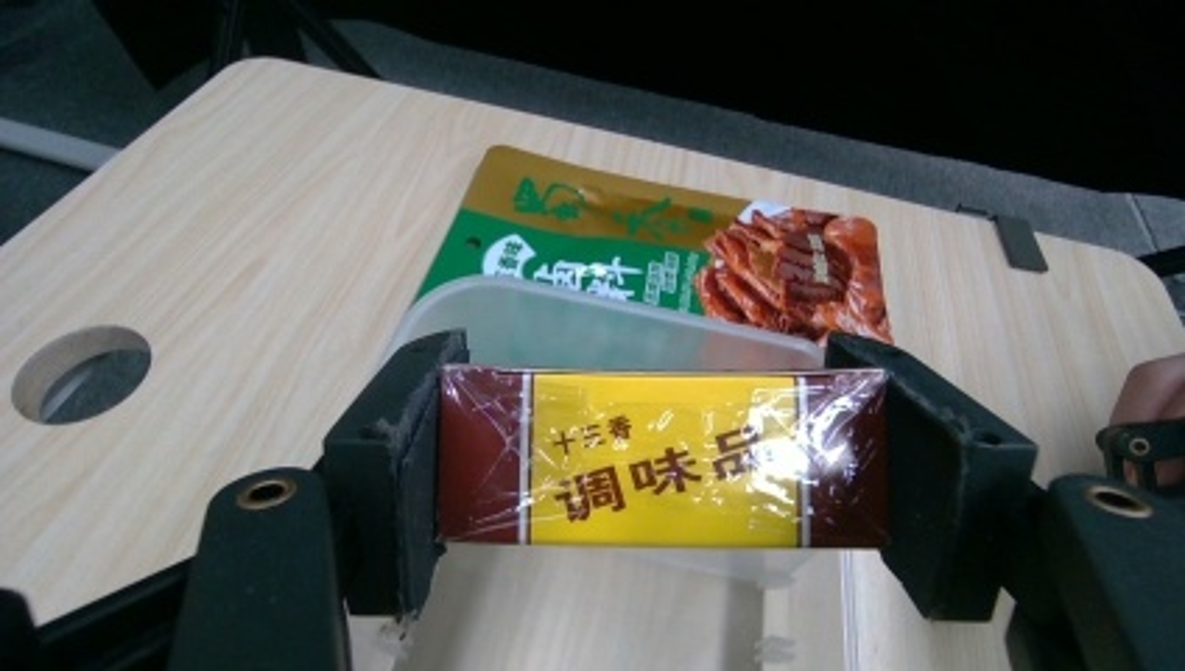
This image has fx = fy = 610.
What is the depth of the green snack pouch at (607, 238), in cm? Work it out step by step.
True size ~ 23.3 cm
Endpoints: (454, 221), (879, 269)
Size in pixels = sqrt((879 - 454)**2 + (269 - 221)**2) = 428 px
Distance = focal length * true size / size in pixels = 610 * 23.3 / 428 = 33.2 cm
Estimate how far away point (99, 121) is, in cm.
150.7
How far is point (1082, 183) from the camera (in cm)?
135.6
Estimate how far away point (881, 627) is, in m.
0.222
